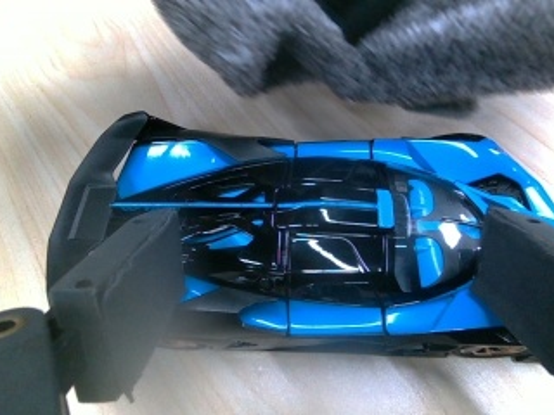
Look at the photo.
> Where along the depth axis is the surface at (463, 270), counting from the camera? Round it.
roughly 0.10 meters
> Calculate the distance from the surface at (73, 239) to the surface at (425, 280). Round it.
roughly 0.09 meters
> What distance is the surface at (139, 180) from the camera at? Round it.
roughly 0.12 meters
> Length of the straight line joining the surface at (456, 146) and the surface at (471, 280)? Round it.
roughly 0.04 meters
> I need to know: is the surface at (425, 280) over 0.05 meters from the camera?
yes
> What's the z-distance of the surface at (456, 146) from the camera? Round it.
roughly 0.12 meters
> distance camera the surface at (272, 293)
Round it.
roughly 0.10 meters
